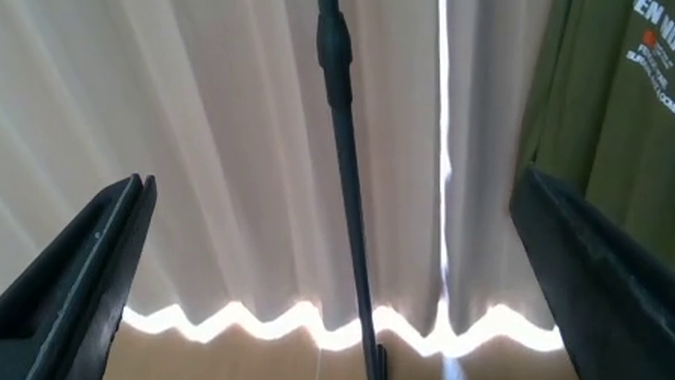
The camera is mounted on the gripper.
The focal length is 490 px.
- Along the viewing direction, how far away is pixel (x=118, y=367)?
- Close to 121 cm.
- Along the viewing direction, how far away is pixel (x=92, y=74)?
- Close to 81 cm.
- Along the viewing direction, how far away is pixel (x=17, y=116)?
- Close to 89 cm.
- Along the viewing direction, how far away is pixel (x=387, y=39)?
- Close to 72 cm.
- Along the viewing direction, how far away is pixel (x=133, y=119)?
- Close to 87 cm.
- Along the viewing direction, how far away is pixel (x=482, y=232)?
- Close to 95 cm.
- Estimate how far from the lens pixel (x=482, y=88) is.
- 75 cm.
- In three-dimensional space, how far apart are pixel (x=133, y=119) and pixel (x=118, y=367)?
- ~70 cm
